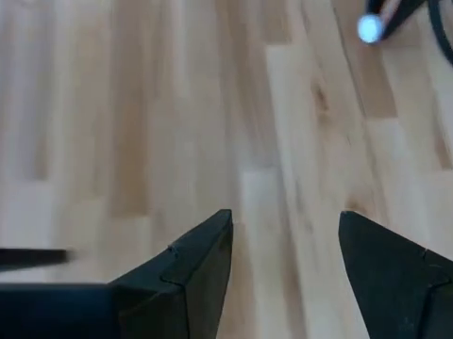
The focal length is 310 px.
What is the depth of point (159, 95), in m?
0.309
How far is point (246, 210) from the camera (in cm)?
28.4
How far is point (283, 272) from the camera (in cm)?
27.2
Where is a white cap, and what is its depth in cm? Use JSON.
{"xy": [370, 27], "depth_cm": 31.8}
